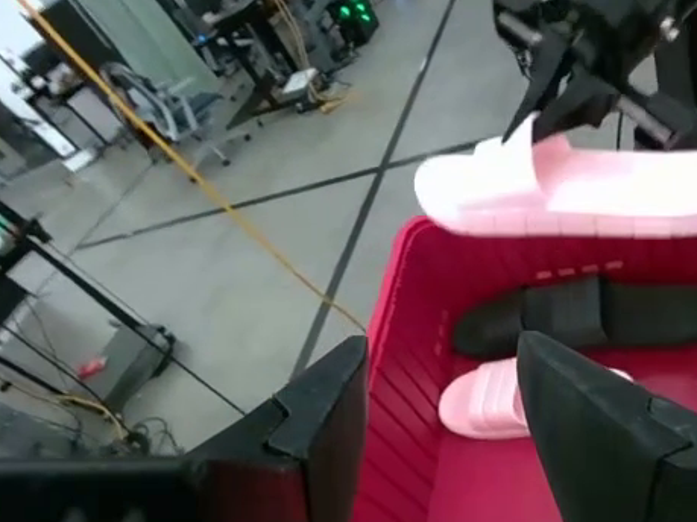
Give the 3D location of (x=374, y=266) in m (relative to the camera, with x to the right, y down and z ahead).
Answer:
(0.136, 0.027, 2.485)

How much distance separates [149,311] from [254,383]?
1.34 m

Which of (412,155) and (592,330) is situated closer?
(592,330)

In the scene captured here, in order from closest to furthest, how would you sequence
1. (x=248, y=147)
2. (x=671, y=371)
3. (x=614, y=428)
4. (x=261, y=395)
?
(x=614, y=428) < (x=671, y=371) < (x=261, y=395) < (x=248, y=147)

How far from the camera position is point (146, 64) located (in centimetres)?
487.5

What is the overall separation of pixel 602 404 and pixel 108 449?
9.112 ft

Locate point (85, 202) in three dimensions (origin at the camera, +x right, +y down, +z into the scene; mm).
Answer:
(-2903, -650, 5733)

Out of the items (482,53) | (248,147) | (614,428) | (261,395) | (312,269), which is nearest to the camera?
(614,428)

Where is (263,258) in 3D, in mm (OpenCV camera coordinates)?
(-510, -13, 3064)

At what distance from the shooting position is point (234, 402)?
91.09 inches

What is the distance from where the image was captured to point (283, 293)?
2710 millimetres

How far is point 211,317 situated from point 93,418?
75.8 centimetres

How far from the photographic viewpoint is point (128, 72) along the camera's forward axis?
4093mm

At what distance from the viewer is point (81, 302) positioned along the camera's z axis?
3.86 meters

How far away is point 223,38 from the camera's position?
4254mm

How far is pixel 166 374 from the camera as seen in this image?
2.75m

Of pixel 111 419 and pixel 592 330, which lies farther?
pixel 111 419

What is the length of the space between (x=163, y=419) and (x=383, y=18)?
4.52m

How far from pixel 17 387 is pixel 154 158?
352.4cm

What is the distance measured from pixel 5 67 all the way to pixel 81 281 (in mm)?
4226

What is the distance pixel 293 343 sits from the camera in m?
2.39

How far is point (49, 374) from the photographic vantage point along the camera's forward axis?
112.33 inches

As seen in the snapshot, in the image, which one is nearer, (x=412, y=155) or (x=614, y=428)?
(x=614, y=428)
